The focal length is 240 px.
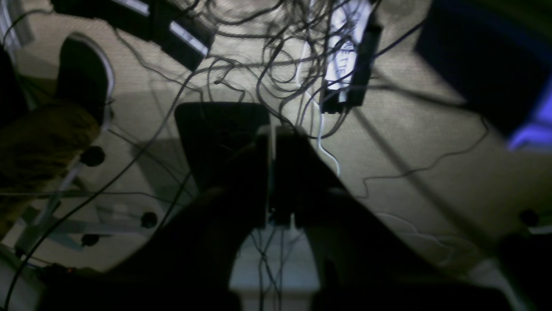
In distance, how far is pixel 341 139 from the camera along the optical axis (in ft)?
2.50

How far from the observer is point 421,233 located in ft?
3.38

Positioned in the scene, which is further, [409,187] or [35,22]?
[409,187]

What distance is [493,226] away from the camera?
964mm

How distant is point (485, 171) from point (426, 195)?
19.9cm

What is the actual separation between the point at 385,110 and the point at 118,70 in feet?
2.42

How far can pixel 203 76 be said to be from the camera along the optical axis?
64.4cm

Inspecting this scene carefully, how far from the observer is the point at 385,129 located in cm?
73.0

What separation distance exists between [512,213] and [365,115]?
0.77 m

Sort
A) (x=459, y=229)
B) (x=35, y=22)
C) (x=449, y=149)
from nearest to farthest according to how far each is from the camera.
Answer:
1. (x=35, y=22)
2. (x=449, y=149)
3. (x=459, y=229)

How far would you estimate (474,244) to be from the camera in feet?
3.45

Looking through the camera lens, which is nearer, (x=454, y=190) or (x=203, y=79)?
(x=203, y=79)

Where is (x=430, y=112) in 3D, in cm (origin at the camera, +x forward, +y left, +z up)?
(68.2, -44.5, 12.2)

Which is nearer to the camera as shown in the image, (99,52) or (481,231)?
(99,52)

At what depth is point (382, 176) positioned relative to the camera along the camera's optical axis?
2.779 ft

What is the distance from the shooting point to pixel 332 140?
2.513 ft

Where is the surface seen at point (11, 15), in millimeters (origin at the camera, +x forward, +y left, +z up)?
(574, 630, 334)

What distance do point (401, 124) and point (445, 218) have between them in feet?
1.73

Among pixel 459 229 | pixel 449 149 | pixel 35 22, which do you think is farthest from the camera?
pixel 459 229

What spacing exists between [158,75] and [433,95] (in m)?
0.74

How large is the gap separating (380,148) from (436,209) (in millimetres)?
404

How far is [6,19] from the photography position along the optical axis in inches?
22.60

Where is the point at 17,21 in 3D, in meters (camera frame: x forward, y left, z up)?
(0.582, 0.624, 0.324)
